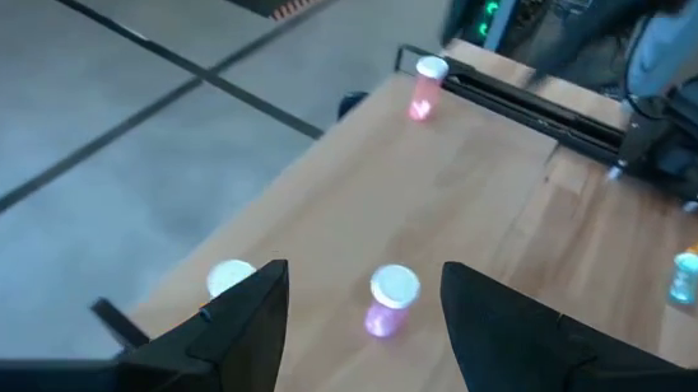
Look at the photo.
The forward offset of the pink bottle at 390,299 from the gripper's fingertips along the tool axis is 11 centimetres.
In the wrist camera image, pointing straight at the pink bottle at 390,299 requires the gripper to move down.
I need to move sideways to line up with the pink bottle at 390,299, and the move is 2 centimetres to the right.
